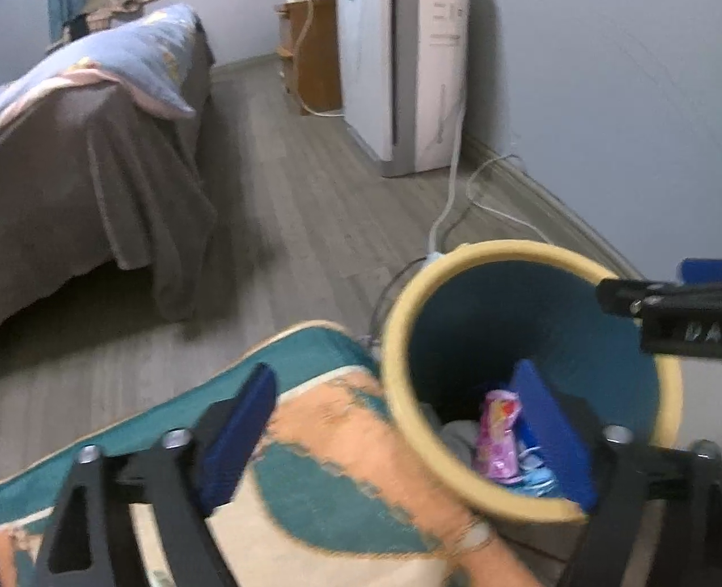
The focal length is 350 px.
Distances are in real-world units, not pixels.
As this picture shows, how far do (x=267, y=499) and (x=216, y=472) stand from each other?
0.18 meters

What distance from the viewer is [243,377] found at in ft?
0.87

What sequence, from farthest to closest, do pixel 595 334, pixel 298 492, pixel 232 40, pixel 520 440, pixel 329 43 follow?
pixel 232 40
pixel 329 43
pixel 520 440
pixel 595 334
pixel 298 492

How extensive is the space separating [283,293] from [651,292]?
1.998ft

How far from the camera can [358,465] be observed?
219 millimetres

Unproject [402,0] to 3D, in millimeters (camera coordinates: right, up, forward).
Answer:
(70, 634, 560)

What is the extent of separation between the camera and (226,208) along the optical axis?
34.23 inches

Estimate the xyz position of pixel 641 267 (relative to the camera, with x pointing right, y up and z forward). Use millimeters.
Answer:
(529, 42, 504)

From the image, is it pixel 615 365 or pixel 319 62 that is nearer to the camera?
pixel 615 365

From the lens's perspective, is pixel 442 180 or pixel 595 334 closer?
pixel 595 334

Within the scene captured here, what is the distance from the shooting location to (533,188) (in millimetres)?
729

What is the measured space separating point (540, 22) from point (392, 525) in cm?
84.6

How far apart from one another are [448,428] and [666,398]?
0.24m

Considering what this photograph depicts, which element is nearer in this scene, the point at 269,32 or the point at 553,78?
the point at 553,78

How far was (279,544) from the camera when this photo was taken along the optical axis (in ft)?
0.61

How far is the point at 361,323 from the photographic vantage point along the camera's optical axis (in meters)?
0.60

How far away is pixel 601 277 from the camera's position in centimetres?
28.1

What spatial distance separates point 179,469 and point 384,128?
0.88 metres

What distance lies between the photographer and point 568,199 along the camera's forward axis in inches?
25.35

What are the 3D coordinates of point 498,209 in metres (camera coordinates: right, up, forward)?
(0.329, 0.201, 0.779)

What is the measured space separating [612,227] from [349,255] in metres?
0.55

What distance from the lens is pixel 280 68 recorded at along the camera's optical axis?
207.3cm

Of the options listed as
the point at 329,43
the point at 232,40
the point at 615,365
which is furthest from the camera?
the point at 232,40
